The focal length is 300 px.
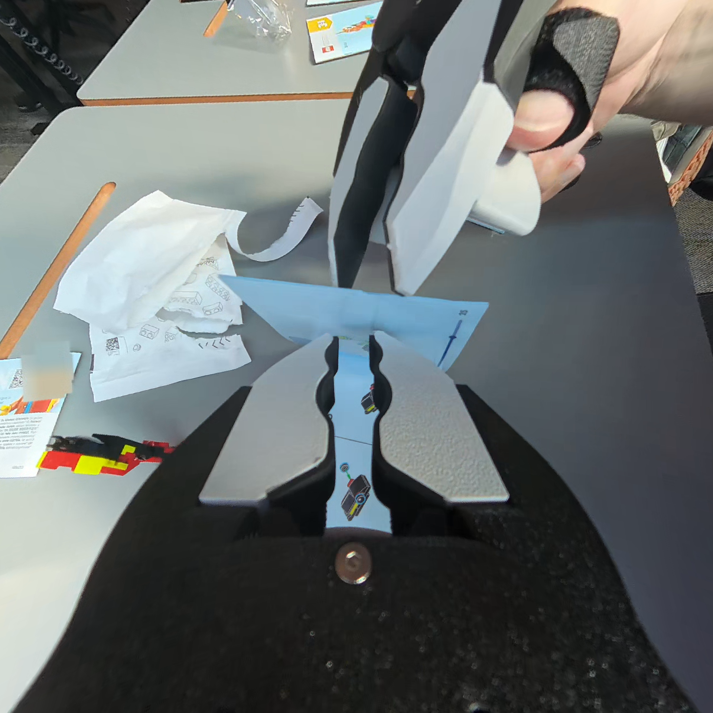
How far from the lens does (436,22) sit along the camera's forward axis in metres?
0.109

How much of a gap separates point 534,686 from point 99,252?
329mm

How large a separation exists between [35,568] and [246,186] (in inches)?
14.74

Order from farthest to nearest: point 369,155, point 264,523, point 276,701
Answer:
point 369,155 > point 264,523 > point 276,701

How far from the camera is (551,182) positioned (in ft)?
0.488

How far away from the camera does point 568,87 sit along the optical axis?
0.287 feet

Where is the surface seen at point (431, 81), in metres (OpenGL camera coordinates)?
(0.024, 0.086, -0.094)

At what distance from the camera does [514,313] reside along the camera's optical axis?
240mm

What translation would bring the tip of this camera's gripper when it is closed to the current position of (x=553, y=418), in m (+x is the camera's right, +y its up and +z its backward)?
(0.137, -0.052, -0.064)

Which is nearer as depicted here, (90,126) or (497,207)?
(497,207)

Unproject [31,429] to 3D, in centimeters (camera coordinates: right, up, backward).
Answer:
(-26.5, -5.9, -24.3)

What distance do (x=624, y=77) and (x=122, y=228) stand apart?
0.336 metres

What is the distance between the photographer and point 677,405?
201mm

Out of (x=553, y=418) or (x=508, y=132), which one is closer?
(x=508, y=132)

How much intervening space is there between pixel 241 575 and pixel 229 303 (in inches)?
9.56

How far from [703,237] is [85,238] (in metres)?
1.688

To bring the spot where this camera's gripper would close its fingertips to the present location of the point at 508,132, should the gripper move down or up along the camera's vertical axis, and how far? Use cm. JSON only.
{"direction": "up", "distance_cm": 5.3}

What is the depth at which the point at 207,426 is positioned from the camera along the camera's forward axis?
0.079 metres

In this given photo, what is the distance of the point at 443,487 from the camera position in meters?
0.065

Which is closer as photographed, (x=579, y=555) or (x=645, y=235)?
(x=579, y=555)

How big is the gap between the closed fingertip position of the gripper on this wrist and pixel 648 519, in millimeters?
209

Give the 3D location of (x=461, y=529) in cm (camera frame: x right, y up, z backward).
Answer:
(2.1, -3.5, -6.0)

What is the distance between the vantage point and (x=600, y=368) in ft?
0.709

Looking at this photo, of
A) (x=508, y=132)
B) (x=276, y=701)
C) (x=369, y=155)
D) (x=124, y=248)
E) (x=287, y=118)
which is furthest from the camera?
(x=287, y=118)

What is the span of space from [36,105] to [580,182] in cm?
307.1

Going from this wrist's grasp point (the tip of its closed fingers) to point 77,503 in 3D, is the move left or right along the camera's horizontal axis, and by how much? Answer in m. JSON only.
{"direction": "left", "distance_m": 0.208}

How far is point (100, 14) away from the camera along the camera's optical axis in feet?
7.175
